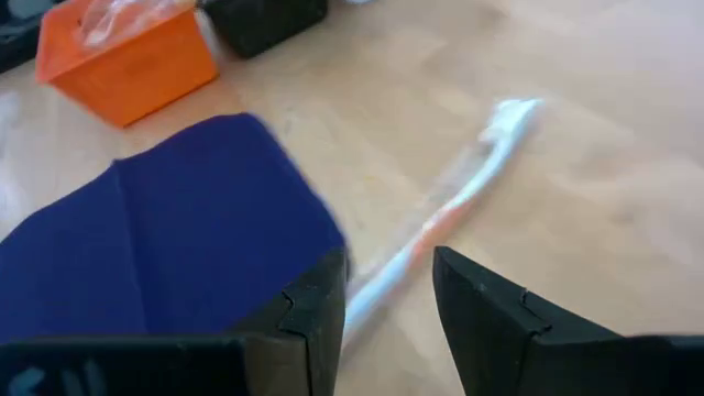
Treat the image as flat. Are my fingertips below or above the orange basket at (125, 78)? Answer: Below.
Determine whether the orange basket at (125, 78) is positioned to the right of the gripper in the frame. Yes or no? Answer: No.
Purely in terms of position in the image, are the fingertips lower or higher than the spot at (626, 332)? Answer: Higher.
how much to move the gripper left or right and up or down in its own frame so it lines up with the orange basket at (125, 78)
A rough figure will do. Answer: 17 cm left, 5 cm up.
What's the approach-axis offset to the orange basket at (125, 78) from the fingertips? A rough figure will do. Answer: 16 cm.
